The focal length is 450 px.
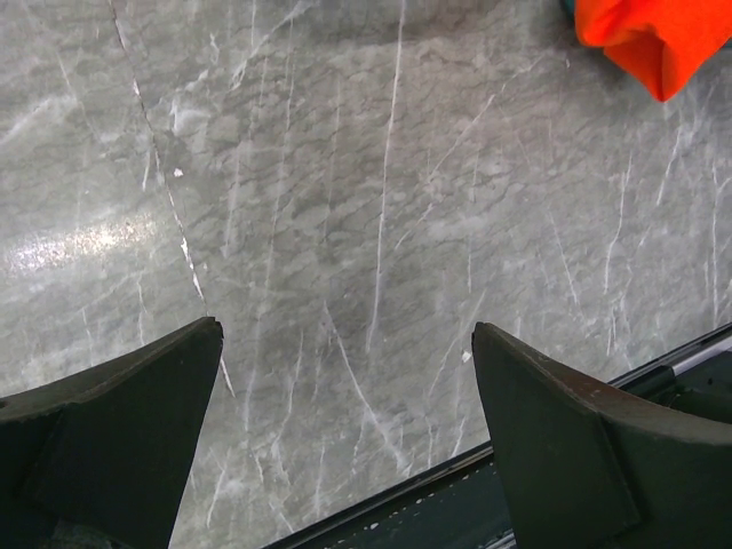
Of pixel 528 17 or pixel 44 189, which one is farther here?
pixel 528 17

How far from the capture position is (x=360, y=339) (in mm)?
323

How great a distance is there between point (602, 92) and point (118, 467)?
44.9 cm

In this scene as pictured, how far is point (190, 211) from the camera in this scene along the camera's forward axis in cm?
28.5

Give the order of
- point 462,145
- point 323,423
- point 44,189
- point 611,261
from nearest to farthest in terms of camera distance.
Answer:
point 44,189 < point 323,423 < point 462,145 < point 611,261

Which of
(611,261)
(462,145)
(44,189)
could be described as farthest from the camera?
(611,261)

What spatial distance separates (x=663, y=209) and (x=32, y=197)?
0.503 meters

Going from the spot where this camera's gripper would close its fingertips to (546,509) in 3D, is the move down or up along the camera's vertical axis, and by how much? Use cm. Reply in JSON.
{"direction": "down", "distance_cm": 2.9}

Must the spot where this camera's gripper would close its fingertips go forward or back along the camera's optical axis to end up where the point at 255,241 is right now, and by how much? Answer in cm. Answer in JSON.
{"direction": "forward", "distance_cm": 14.9}

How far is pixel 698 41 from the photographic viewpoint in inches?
11.57

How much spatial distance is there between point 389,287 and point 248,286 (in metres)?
0.100

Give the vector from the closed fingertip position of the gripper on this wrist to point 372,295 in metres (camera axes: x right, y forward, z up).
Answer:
(0.012, 0.176, 0.004)

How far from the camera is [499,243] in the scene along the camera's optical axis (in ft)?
1.179

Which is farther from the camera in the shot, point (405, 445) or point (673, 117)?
point (673, 117)

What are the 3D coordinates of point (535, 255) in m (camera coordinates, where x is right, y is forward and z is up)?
(0.143, 0.371, 0.018)

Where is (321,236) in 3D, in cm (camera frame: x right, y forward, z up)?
(-3.0, 31.3, 2.9)

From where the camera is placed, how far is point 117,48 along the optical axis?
27.0cm

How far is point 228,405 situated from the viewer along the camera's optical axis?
0.963 feet

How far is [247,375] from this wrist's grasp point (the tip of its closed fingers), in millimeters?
171

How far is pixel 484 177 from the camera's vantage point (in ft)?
1.163

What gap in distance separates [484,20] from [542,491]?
1.201 ft

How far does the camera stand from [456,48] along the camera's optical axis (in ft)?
1.134

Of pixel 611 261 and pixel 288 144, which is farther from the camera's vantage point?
pixel 611 261

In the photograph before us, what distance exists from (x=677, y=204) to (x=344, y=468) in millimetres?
391

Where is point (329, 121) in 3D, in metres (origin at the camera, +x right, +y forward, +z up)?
(-0.024, 0.314, 0.109)

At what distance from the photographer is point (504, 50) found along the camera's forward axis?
360mm

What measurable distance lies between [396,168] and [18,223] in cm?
24.0
